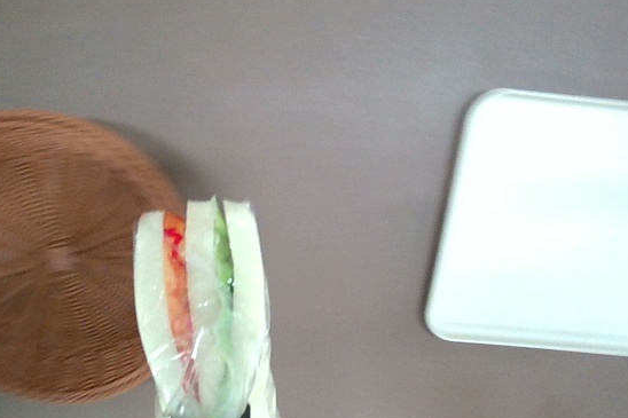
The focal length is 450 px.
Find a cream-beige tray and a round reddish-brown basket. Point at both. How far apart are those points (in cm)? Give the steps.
Cream-beige tray: at (544, 220), depth: about 46.0 cm
Round reddish-brown basket: at (12, 254), depth: about 45.6 cm
Offset across the image: about 55.4 cm
Depth offset = 46.0 - 45.6 = 0.4 cm
Straight-line distance = sqrt(offset across the image^2 + depth offset^2) = sqrt(55.4^2 + 0.4^2) = 55.4 cm
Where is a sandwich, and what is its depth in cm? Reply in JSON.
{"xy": [203, 312], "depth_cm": 15.0}
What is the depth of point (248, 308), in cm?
15.2
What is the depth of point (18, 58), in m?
0.414
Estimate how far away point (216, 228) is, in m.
0.171
